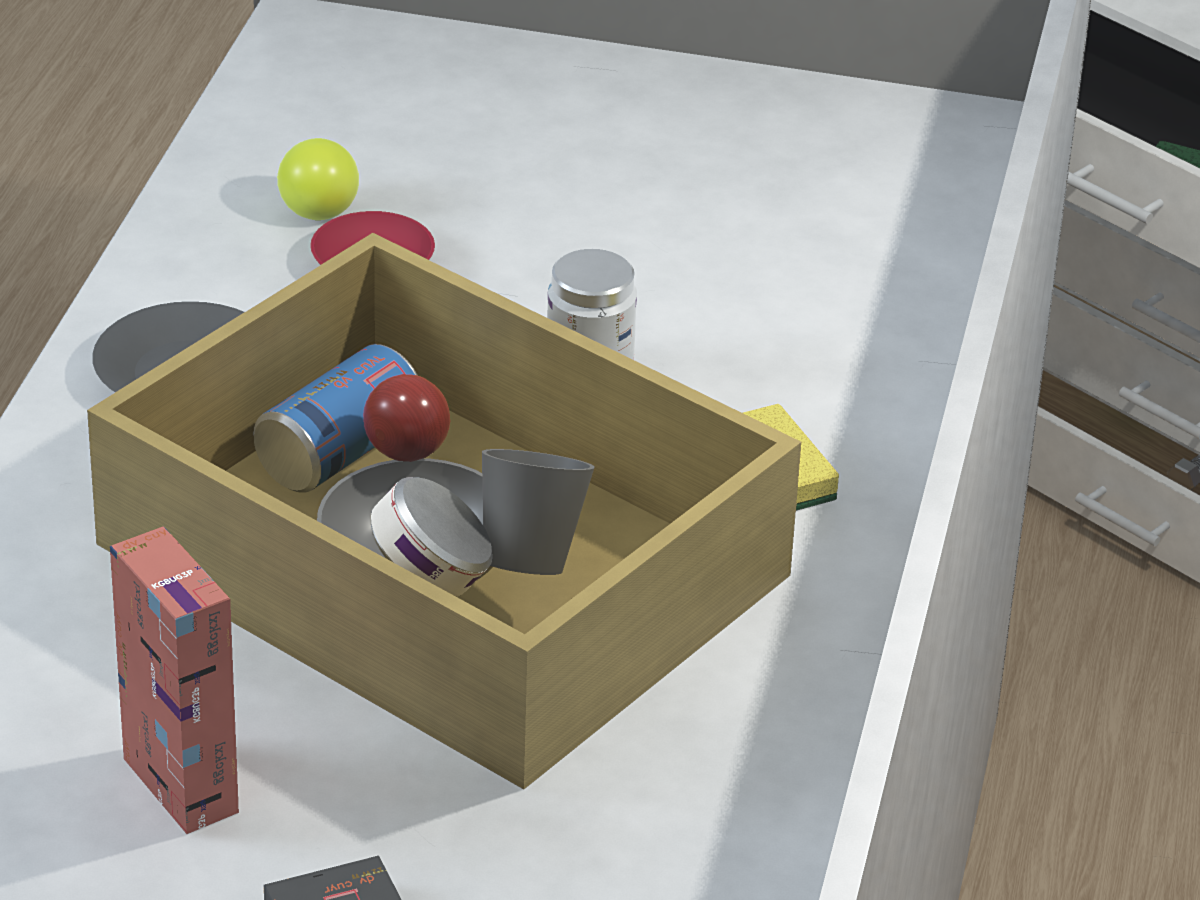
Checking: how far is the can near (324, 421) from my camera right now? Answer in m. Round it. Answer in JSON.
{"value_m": 2.6}
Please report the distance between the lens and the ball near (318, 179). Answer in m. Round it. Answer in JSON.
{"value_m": 2.9}
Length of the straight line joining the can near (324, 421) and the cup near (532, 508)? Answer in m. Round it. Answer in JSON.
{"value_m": 0.2}
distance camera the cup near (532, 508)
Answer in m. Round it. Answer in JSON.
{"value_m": 2.4}
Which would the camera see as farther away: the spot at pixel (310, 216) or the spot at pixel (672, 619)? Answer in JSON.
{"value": "spot at pixel (310, 216)"}
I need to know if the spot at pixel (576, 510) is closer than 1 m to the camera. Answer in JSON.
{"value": false}
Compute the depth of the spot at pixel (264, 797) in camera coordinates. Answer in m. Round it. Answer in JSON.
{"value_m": 2.3}
